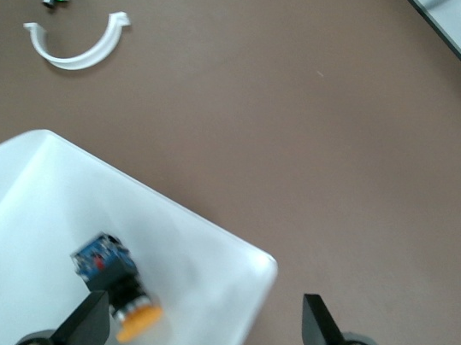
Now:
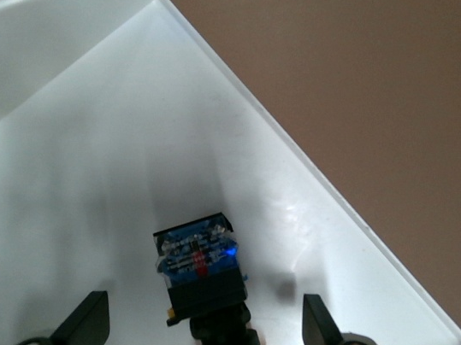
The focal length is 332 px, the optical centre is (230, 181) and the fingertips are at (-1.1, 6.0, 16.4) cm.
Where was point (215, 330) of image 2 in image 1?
[114, 294]
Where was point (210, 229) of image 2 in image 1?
[100, 244]
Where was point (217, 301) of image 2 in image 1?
[112, 279]
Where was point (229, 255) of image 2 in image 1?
[113, 254]
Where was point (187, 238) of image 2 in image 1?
[89, 253]
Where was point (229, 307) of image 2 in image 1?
[120, 281]
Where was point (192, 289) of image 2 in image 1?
[98, 278]
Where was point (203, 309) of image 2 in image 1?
[106, 286]
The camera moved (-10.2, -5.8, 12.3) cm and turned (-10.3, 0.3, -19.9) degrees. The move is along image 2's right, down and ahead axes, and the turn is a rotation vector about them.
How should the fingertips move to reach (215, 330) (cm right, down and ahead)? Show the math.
Same point in image 1: (114, 294)
Lens distortion: small
Without the rotation = (114, 294) rotated by (10.3, -0.3, 19.9) degrees = (95, 188)
Parallax in y = 188 − 330 = -142 px
Pixels from centre = 188 − 181 = 7 px
Depth = (focal length × move down − pixels from centre × move ahead) ÷ parallax = (332 × (-5.8) − 7 × 12.3) ÷ (-142) = (-1925.6 − 86.1) ÷ (-142) = -2011.7 ÷ (-142) = 14.2 cm
Right of the camera = (x − centre x) × depth ÷ focal length = (215 − 230) × 14.2 ÷ 332 = -0.6 cm
Down from the camera = (y − centre y) × depth ÷ focal length = (330 − 181) × 14.2 ÷ 332 = 6.4 cm
Offset = (right, down, depth) − fingertips = (-0.6, 6.4, 14.2) − (-1.1, 6.0, 16.4) = (0.5, 0.4, -2.2) cm
Is that point where the fingertips would close? yes
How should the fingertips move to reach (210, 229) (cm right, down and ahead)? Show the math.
Same point in image 1: (100, 244)
Lens distortion: small
Without the rotation = (100, 244) rotated by (10.3, -0.3, 19.9) degrees = (95, 137)
Parallax in x = 95 − 210 = -115 px
Pixels from centre = 95 − 230 = -135 px
Depth = (focal length × move right − pixels from centre × move ahead) ÷ parallax = (332 × (-10.2) − (-135) × 12.3) ÷ (-115) = (-3386.4 − (-1660.5)) ÷ (-115) = -1725.9 ÷ (-115) = 15.0 cm
Right of the camera = (x − centre x) × depth ÷ focal length = (210 − 230) × 15.0 ÷ 332 = -0.9 cm
Down from the camera = (y − centre y) × depth ÷ focal length = (229 − 181) × 15.0 ÷ 332 = 2.2 cm
Offset = (right, down, depth) − fingertips = (-0.9, 2.2, 15.0) − (-1.1, 6.0, 16.4) = (0.2, -3.8, -1.4) cm
Is that point where the fingertips would close? no
